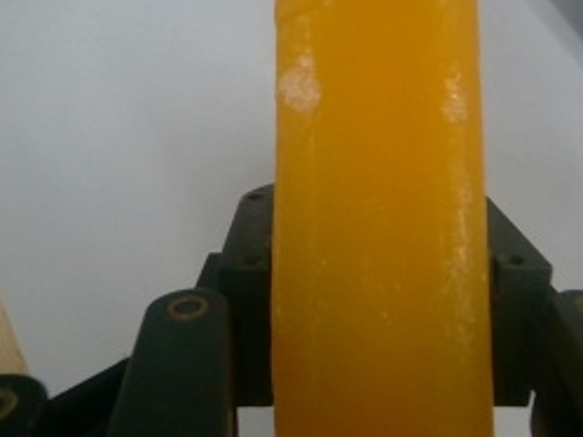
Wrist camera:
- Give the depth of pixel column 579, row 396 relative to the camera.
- 6.0 cm
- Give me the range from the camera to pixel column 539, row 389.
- 7.4 cm
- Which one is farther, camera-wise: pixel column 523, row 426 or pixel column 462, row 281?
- Pixel column 523, row 426
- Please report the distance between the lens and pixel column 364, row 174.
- 7.1 cm
